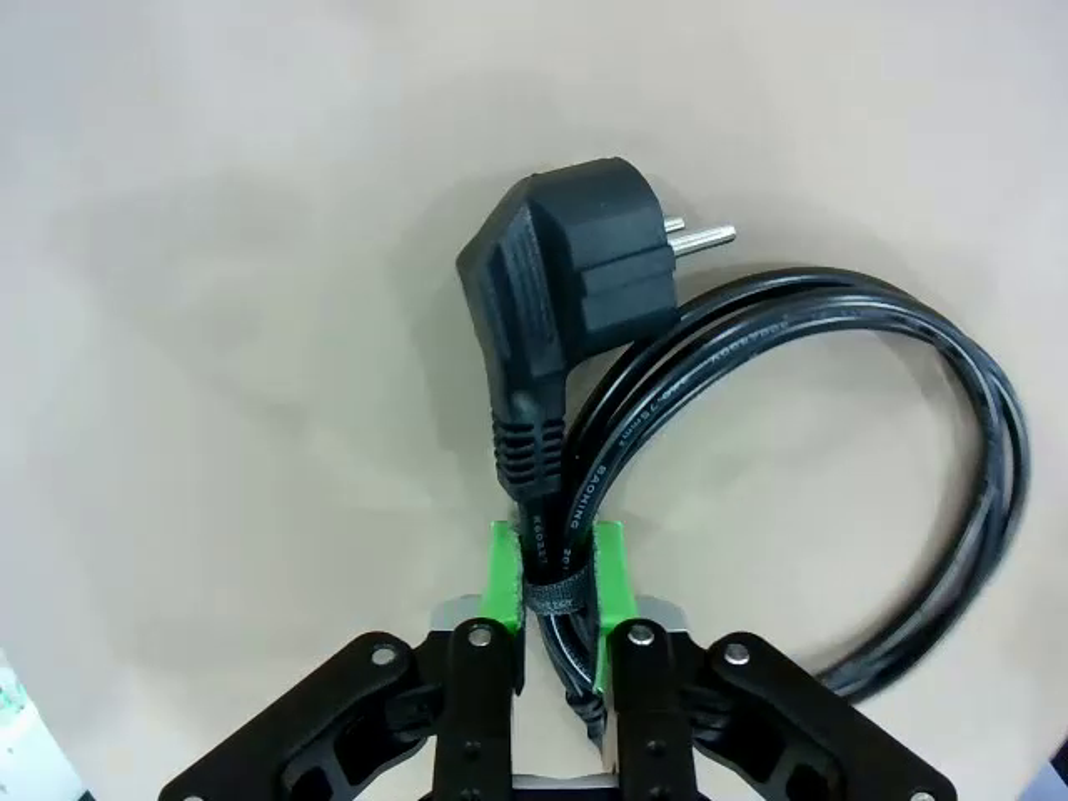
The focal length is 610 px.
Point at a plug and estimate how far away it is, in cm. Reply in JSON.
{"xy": [564, 267], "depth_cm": 10.9}
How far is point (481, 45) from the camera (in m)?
0.121
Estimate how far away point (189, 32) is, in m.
0.119
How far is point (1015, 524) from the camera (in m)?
0.154
